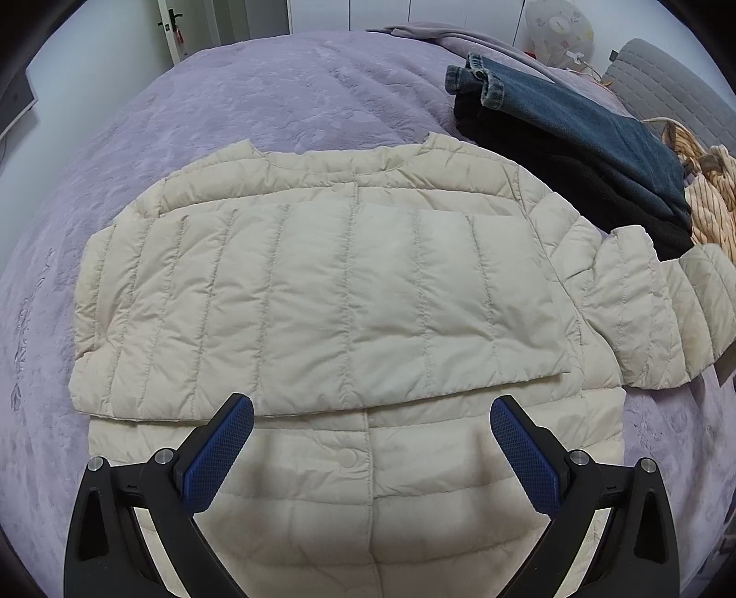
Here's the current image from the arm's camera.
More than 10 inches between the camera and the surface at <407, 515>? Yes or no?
No
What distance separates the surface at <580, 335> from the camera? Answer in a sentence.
The depth is 5.9 inches.
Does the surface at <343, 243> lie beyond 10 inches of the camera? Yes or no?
No
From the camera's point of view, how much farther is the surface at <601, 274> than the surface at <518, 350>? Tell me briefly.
Just about 1.2 inches.
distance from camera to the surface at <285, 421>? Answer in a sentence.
That's 5.1 inches.
